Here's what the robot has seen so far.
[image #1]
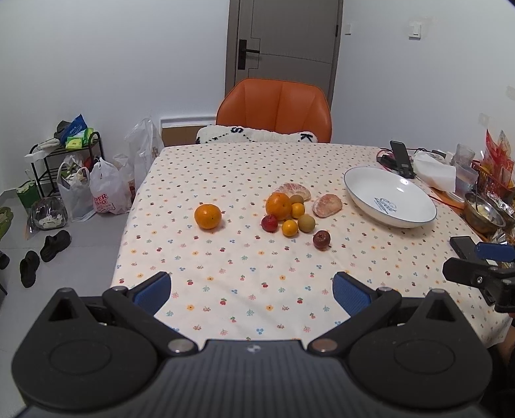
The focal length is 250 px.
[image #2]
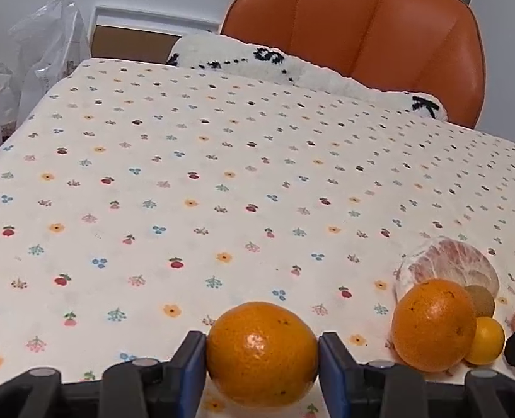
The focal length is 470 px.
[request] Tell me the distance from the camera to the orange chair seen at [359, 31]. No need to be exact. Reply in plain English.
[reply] I'd say 82 cm.
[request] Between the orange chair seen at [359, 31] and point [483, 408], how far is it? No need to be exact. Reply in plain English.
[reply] 84 cm
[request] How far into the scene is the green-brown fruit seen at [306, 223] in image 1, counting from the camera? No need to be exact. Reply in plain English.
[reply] I'd estimate 36 cm.
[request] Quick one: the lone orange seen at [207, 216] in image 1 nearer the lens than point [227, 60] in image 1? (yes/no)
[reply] Yes.
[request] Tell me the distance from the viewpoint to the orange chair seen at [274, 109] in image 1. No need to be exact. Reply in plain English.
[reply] The orange chair seen at [274, 109] in image 1 sits about 99 cm away.
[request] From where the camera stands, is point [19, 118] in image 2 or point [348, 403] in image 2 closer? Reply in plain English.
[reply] I'd say point [348, 403] in image 2.
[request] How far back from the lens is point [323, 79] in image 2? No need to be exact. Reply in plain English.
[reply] Estimated at 75 cm.
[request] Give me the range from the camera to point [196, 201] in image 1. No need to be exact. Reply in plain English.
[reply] Maybe 42 cm.
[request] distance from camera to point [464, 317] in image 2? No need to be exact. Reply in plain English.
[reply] Approximately 19 cm.
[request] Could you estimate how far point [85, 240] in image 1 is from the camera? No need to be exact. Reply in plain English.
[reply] About 128 cm.
